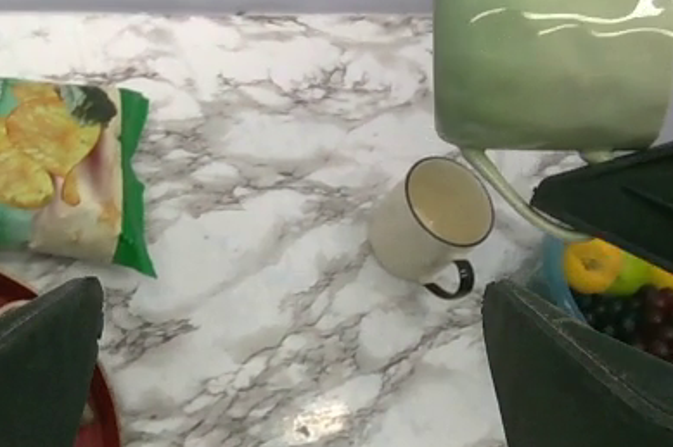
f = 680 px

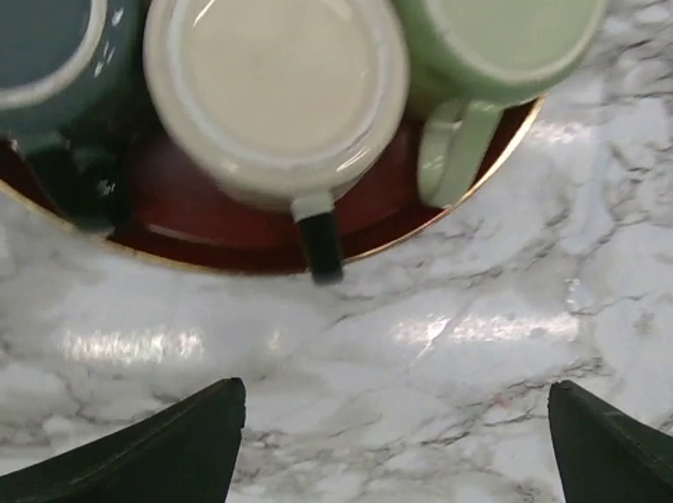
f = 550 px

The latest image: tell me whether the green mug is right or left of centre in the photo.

Right.

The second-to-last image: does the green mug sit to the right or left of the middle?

Right.

